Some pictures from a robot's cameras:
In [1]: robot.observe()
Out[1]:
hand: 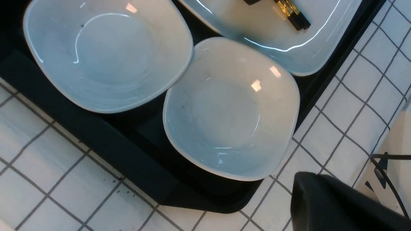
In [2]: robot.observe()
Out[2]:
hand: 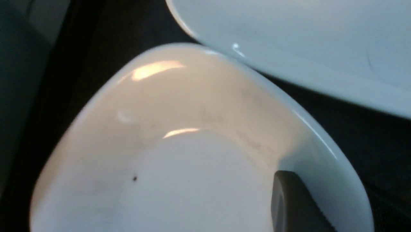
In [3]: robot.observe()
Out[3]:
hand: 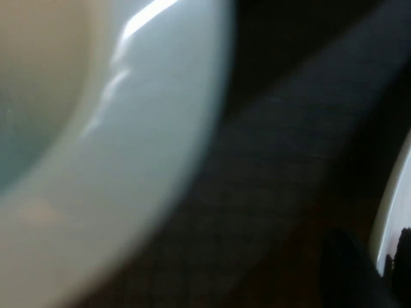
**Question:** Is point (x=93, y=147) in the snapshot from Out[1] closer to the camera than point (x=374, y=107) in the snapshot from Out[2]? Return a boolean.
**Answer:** false

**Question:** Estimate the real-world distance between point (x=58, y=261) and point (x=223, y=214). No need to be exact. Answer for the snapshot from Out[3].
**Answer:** 49 mm

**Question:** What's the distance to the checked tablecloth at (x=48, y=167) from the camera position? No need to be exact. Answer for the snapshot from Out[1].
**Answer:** 249 mm

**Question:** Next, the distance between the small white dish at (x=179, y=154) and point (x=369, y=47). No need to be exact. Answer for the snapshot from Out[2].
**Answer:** 88 mm

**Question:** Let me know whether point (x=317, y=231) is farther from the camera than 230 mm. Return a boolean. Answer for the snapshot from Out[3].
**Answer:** false

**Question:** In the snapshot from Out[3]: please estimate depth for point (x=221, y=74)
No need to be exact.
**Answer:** 121 mm

